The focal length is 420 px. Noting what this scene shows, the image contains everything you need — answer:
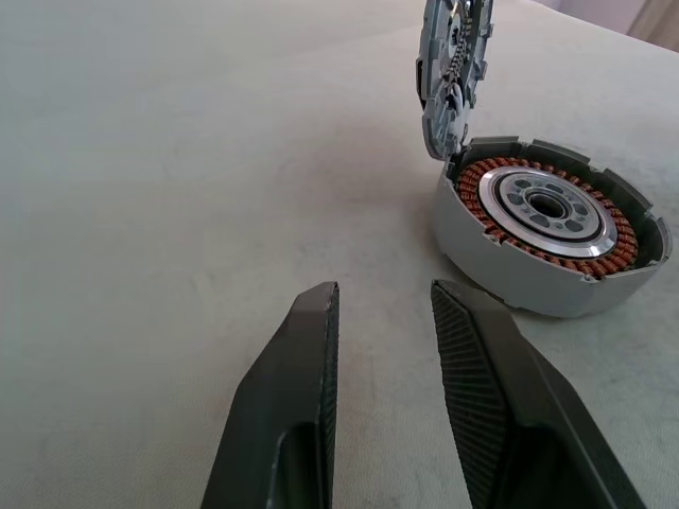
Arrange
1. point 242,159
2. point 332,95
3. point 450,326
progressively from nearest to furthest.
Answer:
1. point 450,326
2. point 242,159
3. point 332,95

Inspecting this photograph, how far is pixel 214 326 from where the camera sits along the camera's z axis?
13.6 centimetres

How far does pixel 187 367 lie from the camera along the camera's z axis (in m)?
0.124

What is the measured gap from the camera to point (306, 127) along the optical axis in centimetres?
23.1

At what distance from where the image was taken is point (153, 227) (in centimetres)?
16.1

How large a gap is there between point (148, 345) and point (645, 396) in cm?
16.7

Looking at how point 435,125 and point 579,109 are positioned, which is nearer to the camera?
point 435,125

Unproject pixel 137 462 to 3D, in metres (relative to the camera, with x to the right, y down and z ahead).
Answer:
(-0.052, 0.052, 0.104)

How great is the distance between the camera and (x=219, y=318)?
138 millimetres

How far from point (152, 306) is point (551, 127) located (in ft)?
0.898

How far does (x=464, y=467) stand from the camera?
0.313 feet

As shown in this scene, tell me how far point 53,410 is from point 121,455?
23 millimetres

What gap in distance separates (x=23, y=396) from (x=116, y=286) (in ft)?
0.134

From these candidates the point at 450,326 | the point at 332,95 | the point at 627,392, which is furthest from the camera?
the point at 332,95

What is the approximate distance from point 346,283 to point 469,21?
0.120 metres

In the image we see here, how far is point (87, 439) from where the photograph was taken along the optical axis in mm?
106

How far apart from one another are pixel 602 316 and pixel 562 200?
0.052 metres

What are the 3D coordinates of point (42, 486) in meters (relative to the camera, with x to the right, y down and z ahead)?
(-0.071, 0.055, 0.098)

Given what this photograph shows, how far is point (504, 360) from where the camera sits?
7.0 centimetres

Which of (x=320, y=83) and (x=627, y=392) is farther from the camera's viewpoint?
(x=320, y=83)

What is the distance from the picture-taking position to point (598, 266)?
15.7 cm

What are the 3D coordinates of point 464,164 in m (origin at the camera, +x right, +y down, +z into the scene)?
(0.058, -0.043, 0.198)

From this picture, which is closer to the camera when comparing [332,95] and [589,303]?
[589,303]
